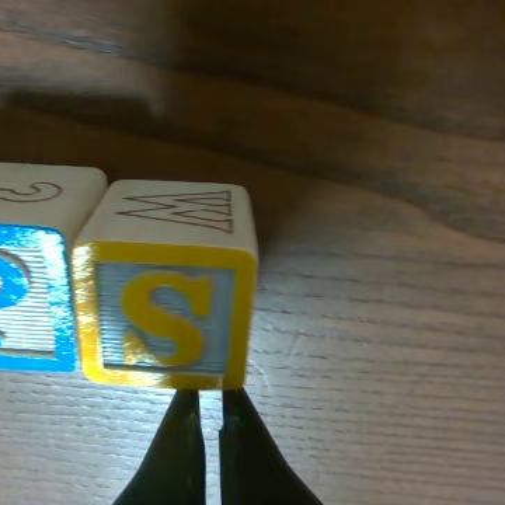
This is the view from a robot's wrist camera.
Robot, is the block near (164,250) under 29 mm from your finger tips?

No.

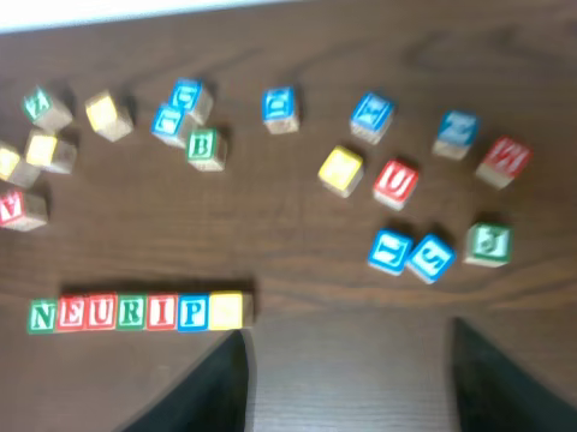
Robot, is the green cube near (489,235) under 590 mm from your finger tips?

Yes.

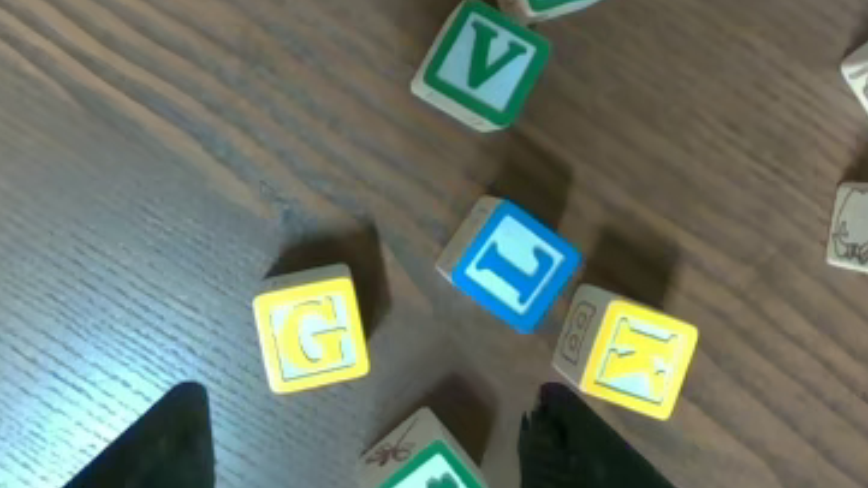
Robot, is the yellow cube near (304,304) under 310 mm from your finger tips?

Yes.

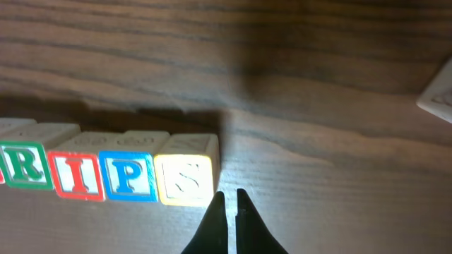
Robot, is the block near (187,158) under 70 mm from your finger tips?

Yes.

